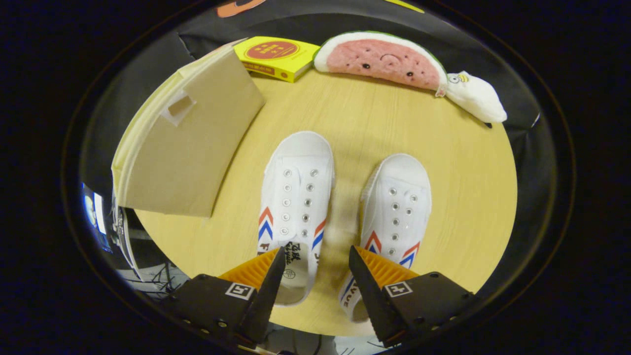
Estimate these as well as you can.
Operator: From the camera, how far is the spot at x=234, y=120?
Robot: The camera is 20.0 cm from the spot at x=234, y=120.
Operator: From the camera, how far is the spot at x=306, y=147?
Robot: The camera is 17.4 cm from the spot at x=306, y=147.
Operator: From the camera, how far is the spot at x=185, y=193?
Robot: The camera is 15.3 cm from the spot at x=185, y=193.
Operator: From the camera, how far is the spot at x=219, y=188?
Robot: The camera is 21.7 cm from the spot at x=219, y=188.
Operator: From the camera, how far is the spot at x=416, y=119?
Robot: The camera is 22.0 cm from the spot at x=416, y=119.
Operator: From the camera, how far is the spot at x=306, y=282?
Robot: The camera is 13.2 cm from the spot at x=306, y=282.
